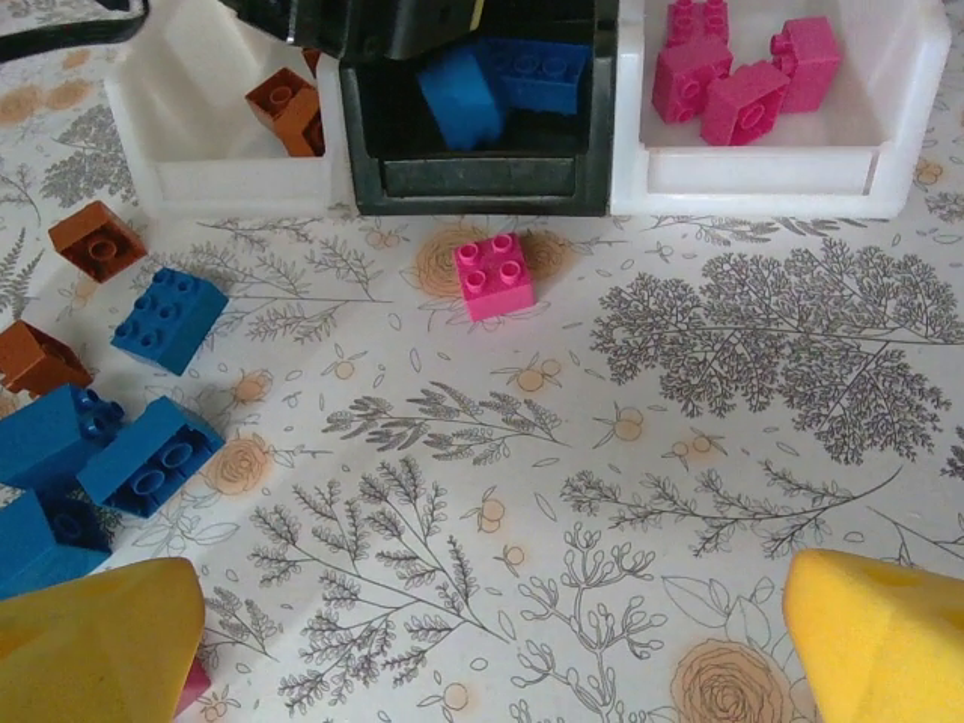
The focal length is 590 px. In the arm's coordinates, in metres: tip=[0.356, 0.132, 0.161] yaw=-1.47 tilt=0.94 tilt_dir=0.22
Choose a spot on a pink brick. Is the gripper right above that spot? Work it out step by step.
Pink brick: pixel (497, 276)
Spot straight below the gripper: (553, 636)
Gap right in the picture ≈ -0.014 m
Gap up in the picture ≈ 0.149 m
Picture right, in the arm's axes = (cos(yaw), sin(yaw)) = (cos(-1.47), sin(-1.47)) = (0.101, -0.995)
Picture up, in the arm's axes = (-sin(yaw), cos(yaw)) = (0.995, 0.101)
Move = gap right × picture right + gap up × picture up = -0.014 × (0.101, -0.995) + 0.149 × (0.995, 0.101) = (0.147, 0.029) m
Target = tip + move = (0.356, 0.132) + (0.147, 0.029) = (0.503, 0.161) m
Length of the move = √(0.147² + 0.029²) = 0.150 m
Lined up (within 0.02 m)? 0.150 ≥ 0.02, so no
